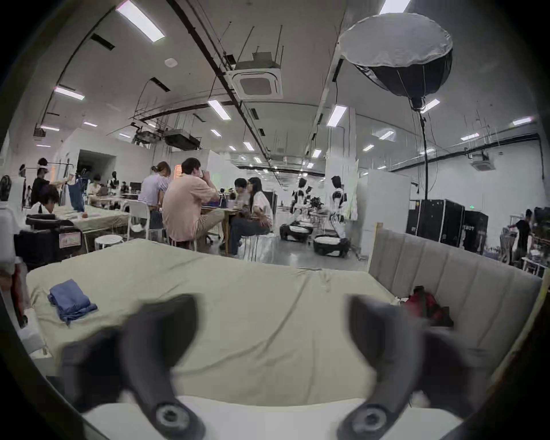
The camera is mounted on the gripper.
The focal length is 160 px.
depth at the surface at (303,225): 4.25 m
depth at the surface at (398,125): 4.80 m
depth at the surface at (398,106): 3.64 m
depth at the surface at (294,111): 5.73 m
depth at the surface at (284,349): 0.39 m
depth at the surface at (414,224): 3.31 m
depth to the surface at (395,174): 2.53 m
